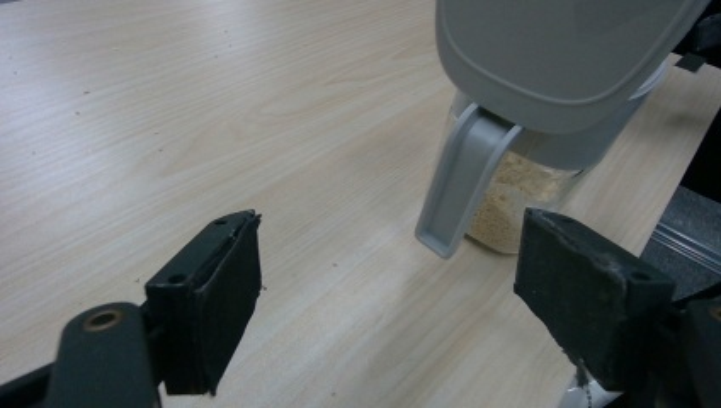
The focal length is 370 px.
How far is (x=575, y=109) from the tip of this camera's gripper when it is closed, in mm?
76

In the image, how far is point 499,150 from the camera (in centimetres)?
14.3

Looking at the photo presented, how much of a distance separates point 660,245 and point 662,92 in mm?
914

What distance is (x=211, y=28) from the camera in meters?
0.391

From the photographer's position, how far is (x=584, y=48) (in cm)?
11.6

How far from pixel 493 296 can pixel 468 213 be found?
0.210ft

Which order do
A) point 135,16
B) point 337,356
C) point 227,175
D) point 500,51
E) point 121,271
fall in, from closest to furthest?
1. point 500,51
2. point 337,356
3. point 121,271
4. point 227,175
5. point 135,16

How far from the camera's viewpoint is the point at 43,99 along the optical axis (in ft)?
0.927

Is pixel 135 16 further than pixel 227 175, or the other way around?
pixel 135 16

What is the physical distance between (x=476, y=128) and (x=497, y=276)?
0.095 meters

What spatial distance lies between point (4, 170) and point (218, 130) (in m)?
0.131

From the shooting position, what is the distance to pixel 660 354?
6.4cm

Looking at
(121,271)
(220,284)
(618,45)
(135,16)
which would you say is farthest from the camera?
(135,16)

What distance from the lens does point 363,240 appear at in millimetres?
217

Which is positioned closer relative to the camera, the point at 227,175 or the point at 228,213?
the point at 228,213

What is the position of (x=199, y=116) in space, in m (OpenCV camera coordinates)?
(-0.124, -0.068, 0.285)

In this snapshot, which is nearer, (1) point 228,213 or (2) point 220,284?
(2) point 220,284

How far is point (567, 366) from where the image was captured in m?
0.175

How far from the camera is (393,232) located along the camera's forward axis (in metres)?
0.223

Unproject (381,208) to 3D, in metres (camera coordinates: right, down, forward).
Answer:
(0.013, 0.002, 0.236)

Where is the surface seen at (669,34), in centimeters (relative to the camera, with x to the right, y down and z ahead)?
(8.6, -4.7, 10.2)

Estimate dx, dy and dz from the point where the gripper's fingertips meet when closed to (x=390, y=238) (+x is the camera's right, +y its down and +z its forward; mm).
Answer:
(8, 13, 106)

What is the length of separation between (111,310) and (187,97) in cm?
27.4

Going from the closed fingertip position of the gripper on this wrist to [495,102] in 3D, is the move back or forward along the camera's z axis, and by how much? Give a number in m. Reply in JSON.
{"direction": "forward", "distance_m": 0.028}

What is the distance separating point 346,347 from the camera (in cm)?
17.4

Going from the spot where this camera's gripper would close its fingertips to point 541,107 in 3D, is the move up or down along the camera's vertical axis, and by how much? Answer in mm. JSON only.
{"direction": "up", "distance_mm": 42}
